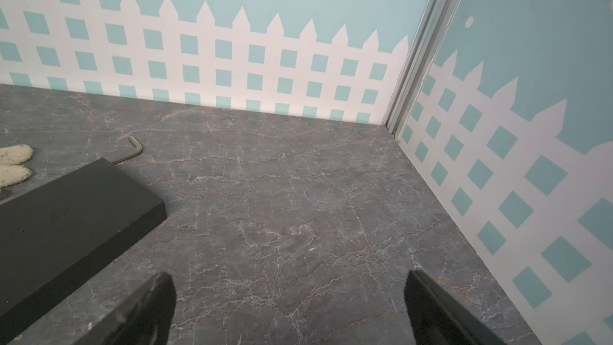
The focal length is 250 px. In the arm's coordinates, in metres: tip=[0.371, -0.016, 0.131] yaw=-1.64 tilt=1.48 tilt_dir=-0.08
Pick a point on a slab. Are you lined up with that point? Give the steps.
Slab: pixel (40, 228)
Spot straight below the gripper: below the image
Gap right in the image ~ -0.187 m
Gap up in the image ~ 0.084 m
Image right, in the arm's axes = (cos(yaw), sin(yaw)) = (cos(-1.64), sin(-1.64)) = (-0.069, -0.998)
Image up, in the arm's axes = (-sin(yaw), cos(yaw)) = (0.998, -0.069)
Move = gap right * image right + gap up * image up = -0.187 * (-0.069, -0.998) + 0.084 * (0.998, -0.069) = (0.097, 0.181) m
New position = tip + move = (0.371, -0.016) + (0.097, 0.181) = (0.468, 0.165) m
Distance to move = sqrt(0.097**2 + 0.181**2) = 0.205 m
Lined up (within 0.02 m)? 0.205 >= 0.02, so no
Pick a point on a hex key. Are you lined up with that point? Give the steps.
Hex key: pixel (137, 148)
Spot straight below the gripper: below the image
Gap right in the image ~ -0.184 m
Gap up in the image ~ 0.224 m
Image right, in the arm's axes = (cos(yaw), sin(yaw)) = (cos(-1.64), sin(-1.64)) = (-0.069, -0.998)
Image up, in the arm's axes = (-sin(yaw), cos(yaw)) = (0.998, -0.069)
Move = gap right * image right + gap up * image up = -0.184 * (-0.069, -0.998) + 0.224 * (0.998, -0.069) = (0.236, 0.168) m
New position = tip + move = (0.371, -0.016) + (0.236, 0.168) = (0.607, 0.152) m
Distance to move = sqrt(0.236**2 + 0.168**2) = 0.290 m
Lined up (within 0.02 m)? 0.290 >= 0.02, so no
